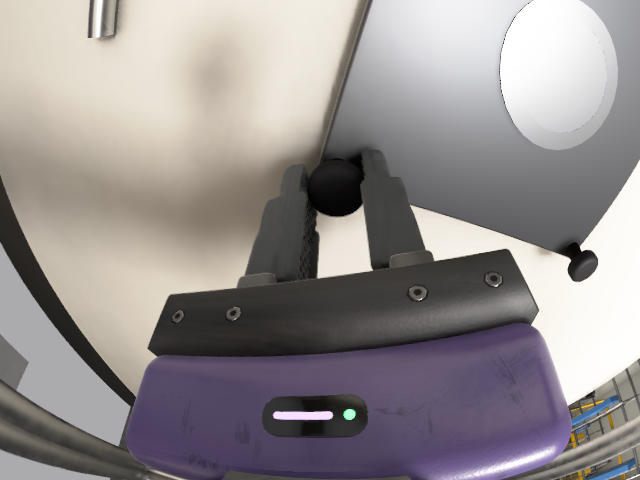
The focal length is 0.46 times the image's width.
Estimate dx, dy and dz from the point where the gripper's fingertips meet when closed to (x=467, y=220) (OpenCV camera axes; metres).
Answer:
(0.083, 0.019, 0.019)

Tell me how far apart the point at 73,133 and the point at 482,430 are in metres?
0.26

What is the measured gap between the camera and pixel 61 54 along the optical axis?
112 millimetres

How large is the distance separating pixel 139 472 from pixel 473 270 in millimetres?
979

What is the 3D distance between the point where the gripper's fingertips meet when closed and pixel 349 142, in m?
0.02

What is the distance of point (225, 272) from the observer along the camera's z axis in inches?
9.21

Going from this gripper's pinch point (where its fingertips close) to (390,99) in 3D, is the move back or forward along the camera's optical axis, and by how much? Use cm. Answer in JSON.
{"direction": "back", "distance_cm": 2.4}

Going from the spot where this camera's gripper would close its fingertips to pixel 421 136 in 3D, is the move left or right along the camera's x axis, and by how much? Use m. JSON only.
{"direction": "right", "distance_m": 0.042}

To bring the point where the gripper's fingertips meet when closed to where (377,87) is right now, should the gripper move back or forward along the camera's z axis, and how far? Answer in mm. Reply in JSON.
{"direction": "back", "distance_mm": 28}

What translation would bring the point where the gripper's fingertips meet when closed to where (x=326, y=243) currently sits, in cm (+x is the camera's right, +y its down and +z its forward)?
(-0.5, 3.3, 5.7)

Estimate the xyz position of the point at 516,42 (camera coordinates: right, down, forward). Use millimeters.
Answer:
(93, -93, 96)

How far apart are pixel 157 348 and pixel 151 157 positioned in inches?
5.77

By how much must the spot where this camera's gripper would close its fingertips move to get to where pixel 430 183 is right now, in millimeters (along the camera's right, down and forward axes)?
(52, -1, 4)

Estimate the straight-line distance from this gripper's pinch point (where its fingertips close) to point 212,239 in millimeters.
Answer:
112

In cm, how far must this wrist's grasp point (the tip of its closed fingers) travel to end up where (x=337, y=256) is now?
7.7

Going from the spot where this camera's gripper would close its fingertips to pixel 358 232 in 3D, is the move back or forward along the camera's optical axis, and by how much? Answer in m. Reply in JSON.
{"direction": "forward", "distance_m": 0.048}

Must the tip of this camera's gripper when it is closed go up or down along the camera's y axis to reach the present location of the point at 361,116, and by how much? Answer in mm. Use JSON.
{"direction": "up", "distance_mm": 29}

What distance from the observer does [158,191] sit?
0.18m

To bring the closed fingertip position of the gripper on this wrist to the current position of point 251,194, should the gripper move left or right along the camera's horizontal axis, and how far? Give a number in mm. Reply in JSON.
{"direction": "left", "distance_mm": 53}

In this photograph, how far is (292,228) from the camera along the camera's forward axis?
0.11 m
